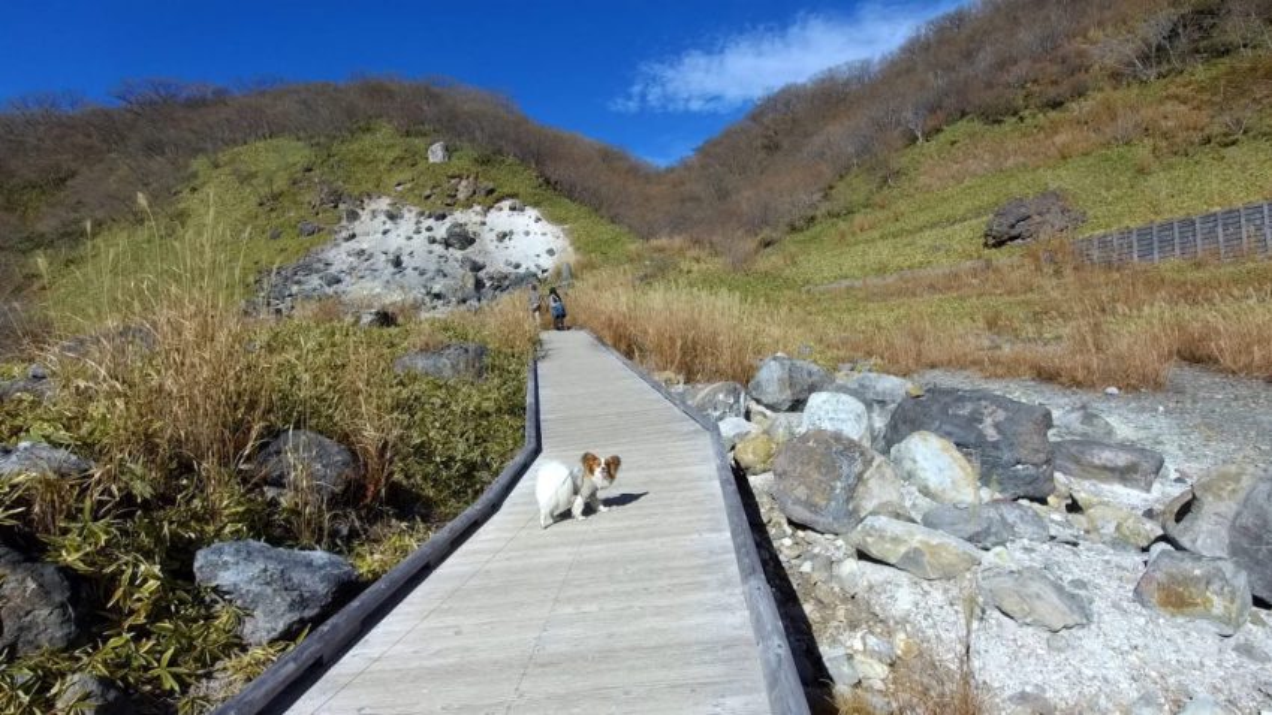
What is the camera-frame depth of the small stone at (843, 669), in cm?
330.6
